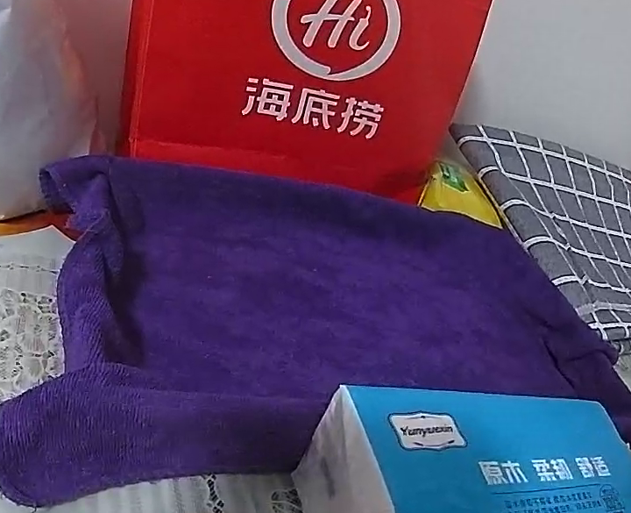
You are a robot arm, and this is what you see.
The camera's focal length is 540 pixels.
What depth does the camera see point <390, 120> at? It's roughly 379 millimeters from the lens.
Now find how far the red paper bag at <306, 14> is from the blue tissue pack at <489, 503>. The distance is about 284 millimeters.
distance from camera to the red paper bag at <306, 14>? 317 millimeters from the camera.
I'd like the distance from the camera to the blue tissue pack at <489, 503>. It's 154 millimeters away.
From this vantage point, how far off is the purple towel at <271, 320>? About 287 millimeters.
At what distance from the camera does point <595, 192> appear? Its depth is about 572 millimeters.
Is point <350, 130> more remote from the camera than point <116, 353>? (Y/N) Y
